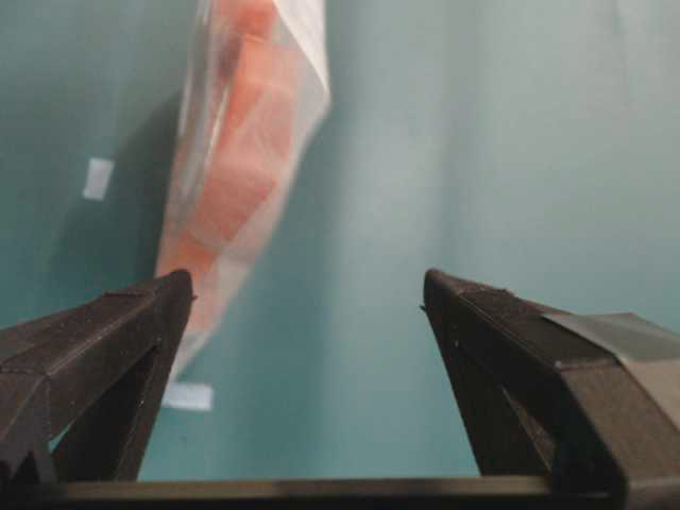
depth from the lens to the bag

~17.9 cm.

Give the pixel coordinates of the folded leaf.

Not in frame.

